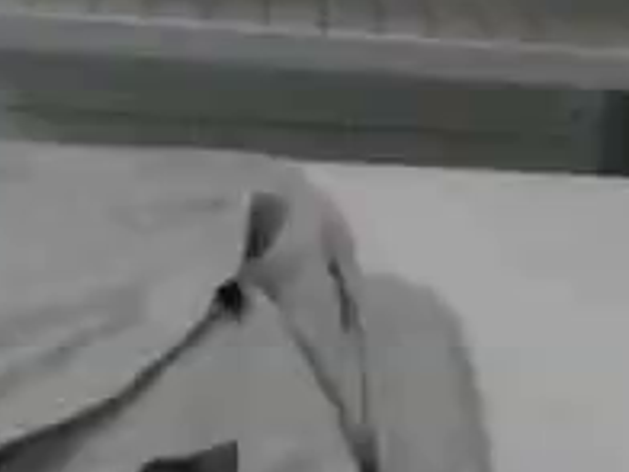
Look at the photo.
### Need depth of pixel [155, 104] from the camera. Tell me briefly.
Around 144.7 cm.

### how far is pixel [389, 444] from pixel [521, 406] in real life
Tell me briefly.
Straight line: 5.0 cm.

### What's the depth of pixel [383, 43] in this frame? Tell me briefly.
Maybe 104.7 cm.

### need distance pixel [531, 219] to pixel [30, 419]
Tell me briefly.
Just about 25.6 cm.

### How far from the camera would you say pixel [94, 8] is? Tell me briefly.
About 107.6 cm.

